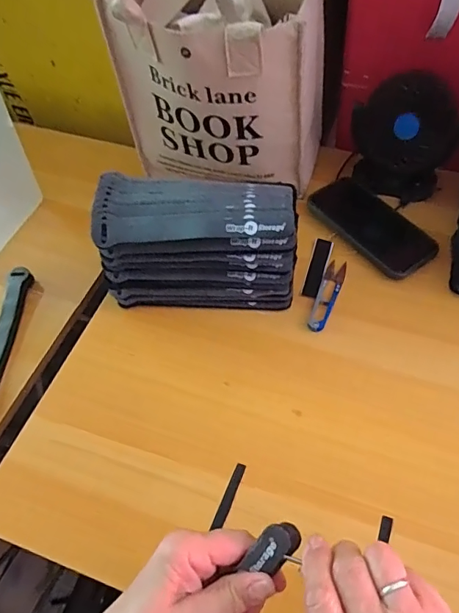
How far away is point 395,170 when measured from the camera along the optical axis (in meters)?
0.552

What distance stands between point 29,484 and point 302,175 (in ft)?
1.543

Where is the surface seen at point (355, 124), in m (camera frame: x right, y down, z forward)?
(0.156, -0.221, 0.549)

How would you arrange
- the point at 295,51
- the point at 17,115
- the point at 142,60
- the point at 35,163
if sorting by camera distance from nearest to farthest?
the point at 295,51
the point at 142,60
the point at 35,163
the point at 17,115

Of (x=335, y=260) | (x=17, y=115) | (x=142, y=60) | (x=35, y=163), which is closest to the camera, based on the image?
(x=142, y=60)

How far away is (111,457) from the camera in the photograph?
0.471m

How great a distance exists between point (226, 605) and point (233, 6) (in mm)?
538

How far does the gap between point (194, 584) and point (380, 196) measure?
49.9 cm

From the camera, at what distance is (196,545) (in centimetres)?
27.6

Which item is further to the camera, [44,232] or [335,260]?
[44,232]

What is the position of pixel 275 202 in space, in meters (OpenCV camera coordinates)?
(0.047, -0.103, 0.450)

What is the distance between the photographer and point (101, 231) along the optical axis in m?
0.462

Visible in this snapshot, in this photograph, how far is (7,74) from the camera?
825 mm

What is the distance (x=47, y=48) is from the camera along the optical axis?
0.748 meters

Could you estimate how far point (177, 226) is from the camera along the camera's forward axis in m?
0.456

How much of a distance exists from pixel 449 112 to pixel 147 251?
360mm

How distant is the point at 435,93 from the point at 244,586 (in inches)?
19.68

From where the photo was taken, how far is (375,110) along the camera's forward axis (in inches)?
20.34

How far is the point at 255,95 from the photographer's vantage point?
1.532ft

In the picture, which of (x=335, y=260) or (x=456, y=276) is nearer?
(x=456, y=276)

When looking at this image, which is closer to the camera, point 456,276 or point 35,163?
point 456,276

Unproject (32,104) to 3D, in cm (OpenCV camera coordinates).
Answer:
(-35.3, -36.3, 86.9)

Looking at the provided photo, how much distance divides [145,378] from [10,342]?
192mm
